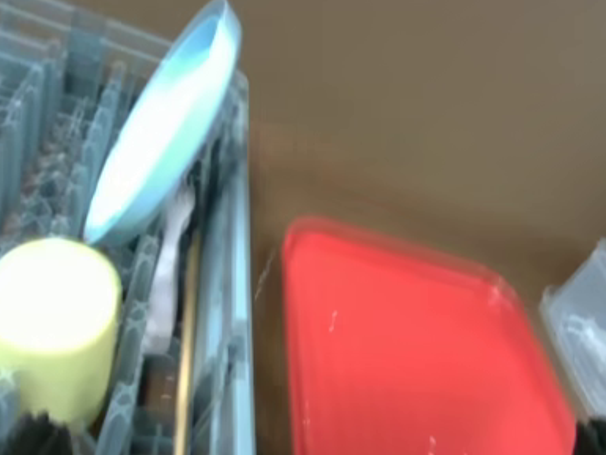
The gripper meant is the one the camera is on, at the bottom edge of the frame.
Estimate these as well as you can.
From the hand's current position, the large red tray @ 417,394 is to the right.
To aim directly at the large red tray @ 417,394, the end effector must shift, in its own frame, down.
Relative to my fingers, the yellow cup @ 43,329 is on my left.
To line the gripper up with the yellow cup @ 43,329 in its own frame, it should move 4.9 in left and 2.0 in down.
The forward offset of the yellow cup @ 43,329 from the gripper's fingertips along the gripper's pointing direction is 4.7 in.
